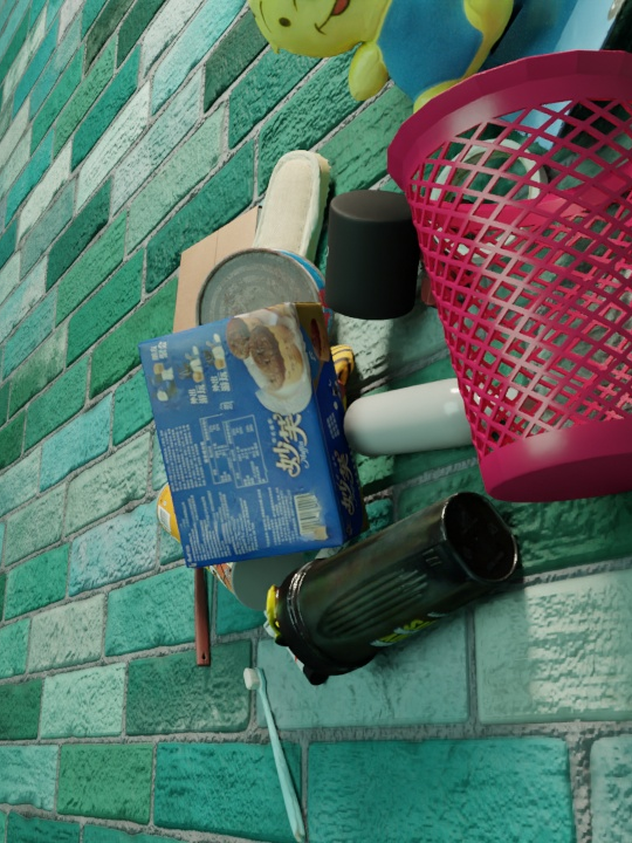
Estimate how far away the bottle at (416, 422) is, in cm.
82.7
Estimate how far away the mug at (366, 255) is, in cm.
91.9
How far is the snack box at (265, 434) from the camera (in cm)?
92.6
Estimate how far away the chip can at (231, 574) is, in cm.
109.3
